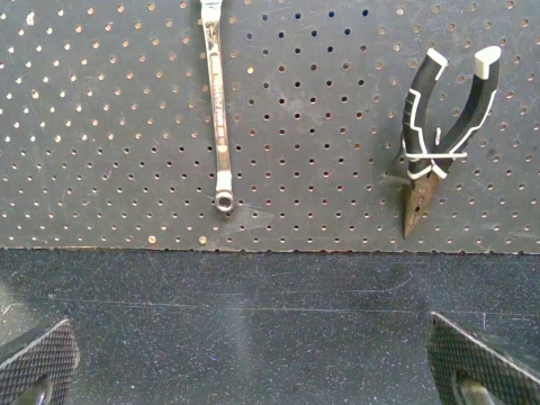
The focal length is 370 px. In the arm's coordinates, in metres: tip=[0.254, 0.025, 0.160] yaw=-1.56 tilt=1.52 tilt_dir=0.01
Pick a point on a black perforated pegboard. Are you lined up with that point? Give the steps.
Black perforated pegboard: at (61, 83)
Where the gripper would land if lowered vertically: below the picture
Gap right in the picture ~ -0.176 m
Gap up in the picture ~ 0.257 m
Picture right, in the arm's axes = (cos(yaw), sin(yaw)) = (cos(-1.56), sin(-1.56)) = (0.011, -1.000)
Picture up, in the arm's axes = (-sin(yaw), cos(yaw)) = (1.000, 0.011)
Move = gap right * picture right + gap up * picture up = -0.176 * (0.011, -1.000) + 0.257 * (1.000, 0.011) = (0.255, 0.179) m
Target = tip + move = (0.254, 0.025) + (0.255, 0.179) = (0.509, 0.204) m
Distance to move = sqrt(0.255**2 + 0.179**2) = 0.312 m
Lined up (within 0.02 m)? 0.312 >= 0.02, so no
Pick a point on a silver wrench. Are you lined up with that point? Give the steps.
Silver wrench: at (216, 80)
Where the gripper would land if lowered vertically: below the picture
Gap right in the picture ~ -0.035 m
Gap up in the picture ~ 0.242 m
Picture right, in the arm's axes = (cos(yaw), sin(yaw)) = (cos(-1.56), sin(-1.56)) = (0.011, -1.000)
Picture up, in the arm's axes = (-sin(yaw), cos(yaw)) = (1.000, 0.011)
Move = gap right * picture right + gap up * picture up = -0.035 * (0.011, -1.000) + 0.242 * (1.000, 0.011) = (0.242, 0.038) m
Target = tip + move = (0.254, 0.025) + (0.242, 0.038) = (0.496, 0.063) m
Distance to move = sqrt(0.242**2 + 0.038**2) = 0.245 m
Lined up (within 0.02 m)? 0.245 >= 0.02, so no
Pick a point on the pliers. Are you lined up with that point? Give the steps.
Pliers: at (431, 150)
Where the gripper would land if lowered vertically: below the picture
Gap right in the picture ~ 0.147 m
Gap up in the picture ~ 0.236 m
Picture right, in the arm's axes = (cos(yaw), sin(yaw)) = (cos(-1.56), sin(-1.56)) = (0.011, -1.000)
Picture up, in the arm's axes = (-sin(yaw), cos(yaw)) = (1.000, 0.011)
Move = gap right * picture right + gap up * picture up = 0.147 * (0.011, -1.000) + 0.236 * (1.000, 0.011) = (0.238, -0.144) m
Target = tip + move = (0.254, 0.025) + (0.238, -0.144) = (0.492, -0.119) m
Distance to move = sqrt(0.238**2 + (-0.144)**2) = 0.278 m
Lined up (within 0.02 m)? 0.278 >= 0.02, so no
